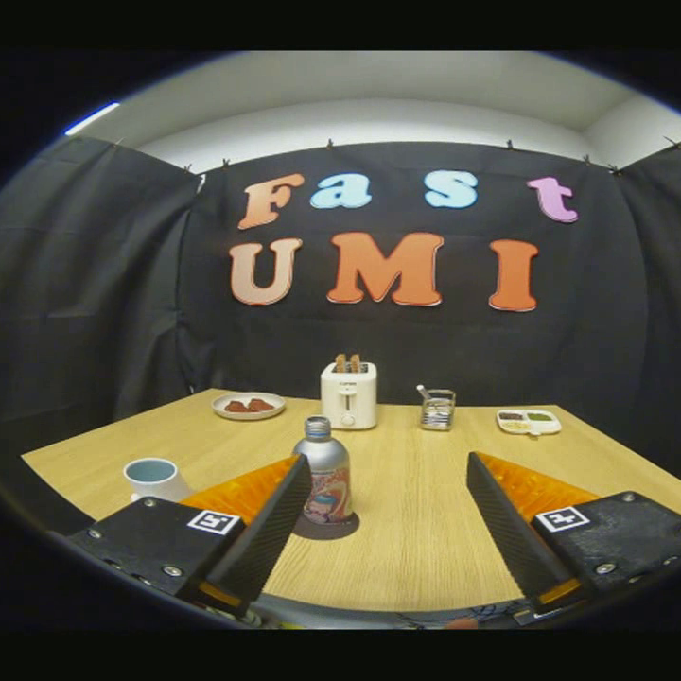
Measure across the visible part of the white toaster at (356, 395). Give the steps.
Actual size ~ 14.1 cm
Endpoints: (321, 395), (376, 395)
Apparent size = 376 - 321 = 55 px
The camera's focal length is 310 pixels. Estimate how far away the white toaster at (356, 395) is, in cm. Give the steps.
Distance from the camera = focal length * actual size / apparent size = 310 * 14.1 / 55 = 79.5 cm
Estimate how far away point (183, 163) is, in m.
1.236
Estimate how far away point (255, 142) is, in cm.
116.5
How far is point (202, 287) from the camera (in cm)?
110.0
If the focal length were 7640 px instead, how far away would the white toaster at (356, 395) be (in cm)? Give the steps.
Distance from the camera = focal length * actual size / apparent size = 7640 * 14.1 / 55 = 1958.6 cm
